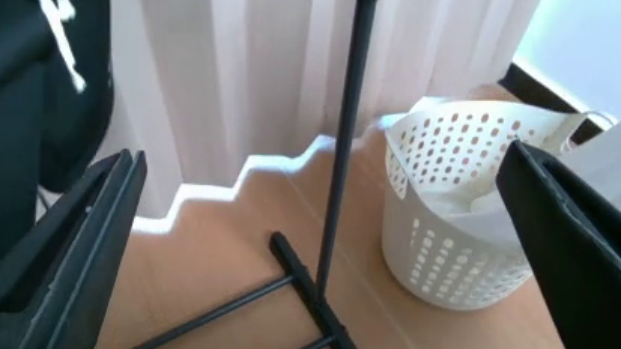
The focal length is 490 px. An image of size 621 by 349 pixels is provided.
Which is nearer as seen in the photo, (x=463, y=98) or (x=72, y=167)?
(x=72, y=167)

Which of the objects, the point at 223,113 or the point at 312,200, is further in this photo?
the point at 312,200

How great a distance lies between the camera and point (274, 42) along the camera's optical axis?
1.074 meters

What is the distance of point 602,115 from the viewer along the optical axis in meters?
1.368

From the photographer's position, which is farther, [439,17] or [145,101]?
[439,17]

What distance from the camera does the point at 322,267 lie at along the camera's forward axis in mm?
952

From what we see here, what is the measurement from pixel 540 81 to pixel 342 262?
2.870ft

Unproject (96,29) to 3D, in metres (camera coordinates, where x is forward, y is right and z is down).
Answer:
(0.468, -0.206, -0.140)

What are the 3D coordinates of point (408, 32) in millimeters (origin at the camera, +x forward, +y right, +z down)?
(1263, 245, -359)

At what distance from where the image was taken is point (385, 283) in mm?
1154

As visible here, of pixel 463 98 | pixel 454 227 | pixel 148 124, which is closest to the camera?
pixel 454 227

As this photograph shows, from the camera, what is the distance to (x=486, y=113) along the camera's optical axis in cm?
112.2

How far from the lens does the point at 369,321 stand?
1.091 meters

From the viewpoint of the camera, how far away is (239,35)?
1.025 metres

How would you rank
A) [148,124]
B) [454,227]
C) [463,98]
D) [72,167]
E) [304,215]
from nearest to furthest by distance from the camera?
1. [72,167]
2. [454,227]
3. [148,124]
4. [304,215]
5. [463,98]

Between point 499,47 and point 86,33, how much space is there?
1345 millimetres

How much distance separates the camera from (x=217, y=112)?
1.065m

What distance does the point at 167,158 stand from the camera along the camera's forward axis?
1.141 meters

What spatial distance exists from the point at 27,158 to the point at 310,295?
2.543 ft

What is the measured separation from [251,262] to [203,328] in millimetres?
193

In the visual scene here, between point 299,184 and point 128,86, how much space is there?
559 mm

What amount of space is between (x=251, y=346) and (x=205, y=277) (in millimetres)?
200

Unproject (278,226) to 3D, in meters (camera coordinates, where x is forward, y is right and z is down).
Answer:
(1.241, -0.080, 0.130)
